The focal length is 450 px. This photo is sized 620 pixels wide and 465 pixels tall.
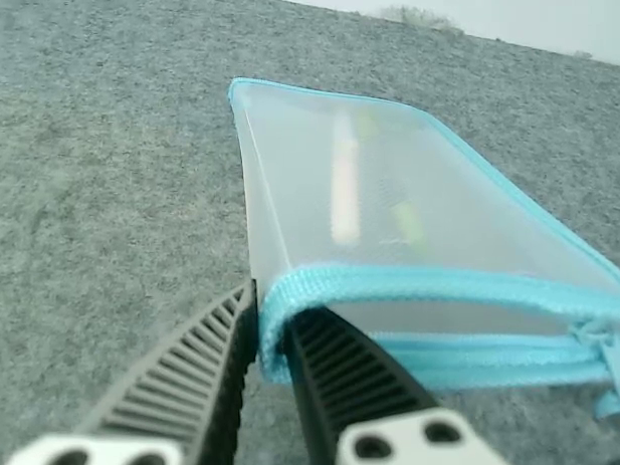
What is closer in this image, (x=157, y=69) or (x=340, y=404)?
(x=340, y=404)

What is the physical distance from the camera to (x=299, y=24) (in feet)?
1.149

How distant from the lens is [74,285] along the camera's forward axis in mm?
201

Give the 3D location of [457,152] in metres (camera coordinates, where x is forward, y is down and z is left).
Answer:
(0.271, -0.048, -0.089)

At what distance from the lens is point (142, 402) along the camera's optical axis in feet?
0.278

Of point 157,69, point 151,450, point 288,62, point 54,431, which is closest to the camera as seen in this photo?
point 151,450

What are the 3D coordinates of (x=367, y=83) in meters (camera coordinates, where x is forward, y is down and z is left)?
(0.317, -0.104, -0.040)

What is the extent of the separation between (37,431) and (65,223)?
0.311 ft

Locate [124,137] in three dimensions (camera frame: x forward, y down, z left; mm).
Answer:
(256, -54, 104)

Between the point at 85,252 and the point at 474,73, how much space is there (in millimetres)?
293

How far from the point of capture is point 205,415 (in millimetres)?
82

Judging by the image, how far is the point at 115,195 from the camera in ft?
0.762

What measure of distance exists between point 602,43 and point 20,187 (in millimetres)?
431

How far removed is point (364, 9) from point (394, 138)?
0.160 metres

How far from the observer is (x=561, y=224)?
0.240 meters

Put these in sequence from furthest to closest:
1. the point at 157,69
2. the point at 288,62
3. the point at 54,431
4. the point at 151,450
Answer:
the point at 288,62 > the point at 157,69 > the point at 54,431 > the point at 151,450

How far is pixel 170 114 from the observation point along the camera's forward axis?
0.892ft

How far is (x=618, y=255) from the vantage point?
0.836ft

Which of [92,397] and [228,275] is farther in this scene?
[228,275]

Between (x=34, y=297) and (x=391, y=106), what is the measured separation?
229mm

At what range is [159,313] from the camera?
0.649 ft

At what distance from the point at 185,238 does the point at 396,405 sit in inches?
6.31

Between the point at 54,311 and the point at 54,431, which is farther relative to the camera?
the point at 54,311
